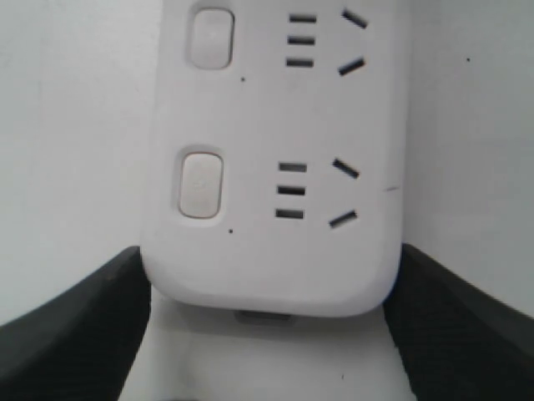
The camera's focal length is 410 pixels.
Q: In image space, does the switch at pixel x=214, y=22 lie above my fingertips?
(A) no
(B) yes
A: (B)
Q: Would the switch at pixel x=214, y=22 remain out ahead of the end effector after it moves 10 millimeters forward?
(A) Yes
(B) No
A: (A)
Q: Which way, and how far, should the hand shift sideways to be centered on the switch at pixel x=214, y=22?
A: Left 1.6 centimeters.
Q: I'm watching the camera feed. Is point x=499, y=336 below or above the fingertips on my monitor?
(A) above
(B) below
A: (B)
